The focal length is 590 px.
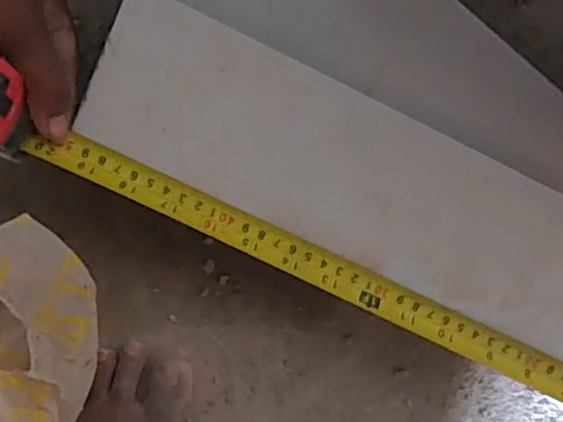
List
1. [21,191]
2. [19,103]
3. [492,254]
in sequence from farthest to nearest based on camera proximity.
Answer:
[21,191]
[492,254]
[19,103]

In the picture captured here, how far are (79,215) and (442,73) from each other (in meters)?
0.26

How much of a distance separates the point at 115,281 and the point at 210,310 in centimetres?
7.0

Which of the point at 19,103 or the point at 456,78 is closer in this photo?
the point at 19,103

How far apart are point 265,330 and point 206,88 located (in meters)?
0.17

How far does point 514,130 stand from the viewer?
1.204 ft

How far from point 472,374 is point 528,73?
0.21 m

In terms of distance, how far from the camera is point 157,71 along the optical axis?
33.4cm

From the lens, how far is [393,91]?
365 millimetres

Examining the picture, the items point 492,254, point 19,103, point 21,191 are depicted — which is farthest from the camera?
point 21,191

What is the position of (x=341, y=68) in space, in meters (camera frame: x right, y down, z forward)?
(0.036, -0.085, 0.364)

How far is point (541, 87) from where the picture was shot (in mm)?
355

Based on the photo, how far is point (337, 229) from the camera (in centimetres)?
34.4

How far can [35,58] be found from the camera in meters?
0.31

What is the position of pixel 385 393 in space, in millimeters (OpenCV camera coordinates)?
(75, 132, 414)

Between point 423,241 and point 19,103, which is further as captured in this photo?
point 423,241

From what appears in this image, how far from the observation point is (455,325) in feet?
1.12

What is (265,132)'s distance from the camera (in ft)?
1.10

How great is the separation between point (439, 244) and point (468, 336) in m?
0.06

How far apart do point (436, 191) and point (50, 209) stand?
0.841 feet

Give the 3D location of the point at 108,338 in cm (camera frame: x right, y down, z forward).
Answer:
(-12.1, 9.1, 41.2)

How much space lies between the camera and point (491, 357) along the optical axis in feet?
1.11
